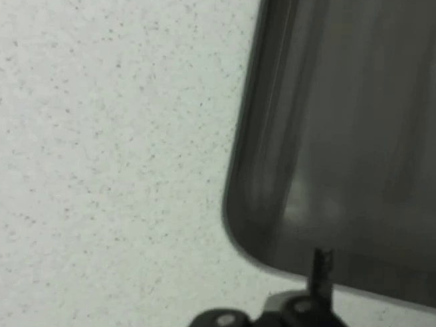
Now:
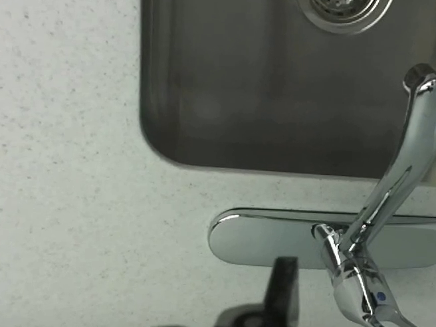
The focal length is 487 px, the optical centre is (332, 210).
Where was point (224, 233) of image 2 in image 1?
out of view
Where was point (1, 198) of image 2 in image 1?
[51, 271]
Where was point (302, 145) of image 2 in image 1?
[423, 265]
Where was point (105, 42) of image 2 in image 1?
[199, 103]
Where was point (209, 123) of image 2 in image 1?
[314, 221]
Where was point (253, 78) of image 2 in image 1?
[376, 176]
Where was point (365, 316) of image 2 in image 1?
out of view
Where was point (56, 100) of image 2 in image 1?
[132, 165]
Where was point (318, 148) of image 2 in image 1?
out of view
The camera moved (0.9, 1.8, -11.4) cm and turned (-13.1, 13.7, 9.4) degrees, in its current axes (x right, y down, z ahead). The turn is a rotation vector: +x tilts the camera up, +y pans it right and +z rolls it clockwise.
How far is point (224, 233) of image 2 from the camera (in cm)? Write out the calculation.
Match in image 1: out of view, so can't triangulate
Depth: about 45.5 cm
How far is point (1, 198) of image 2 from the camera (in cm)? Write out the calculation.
Match in image 1: (51, 271)
Lens distortion: small
With the camera's turn undone = (51, 271) rotated by (13.1, -13.7, -9.4) degrees = (-119, 224)
Parallax in x = -119 - 1 = -120 px
Pixels from centre = -119 - 332 = -451 px
Depth = (focal length * move right - pixels from centre * move ahead) / parallax = (487 * 0.9 - (-451) * (-11.4)) / (-120) = (438.3 - 5141.4) / (-120) = -4703.1 / (-120) = 39.2 cm
